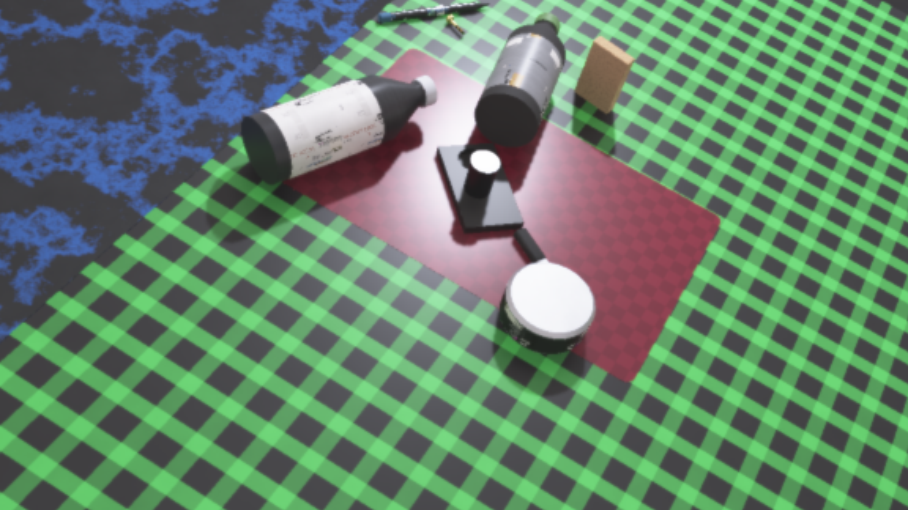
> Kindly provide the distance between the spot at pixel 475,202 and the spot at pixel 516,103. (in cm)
11.1 centimeters
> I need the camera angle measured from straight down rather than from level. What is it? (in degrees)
40 deg
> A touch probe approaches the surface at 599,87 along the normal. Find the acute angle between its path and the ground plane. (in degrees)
0 deg
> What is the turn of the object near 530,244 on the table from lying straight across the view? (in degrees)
60 deg
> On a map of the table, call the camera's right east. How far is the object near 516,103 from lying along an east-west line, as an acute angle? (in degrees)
72 deg
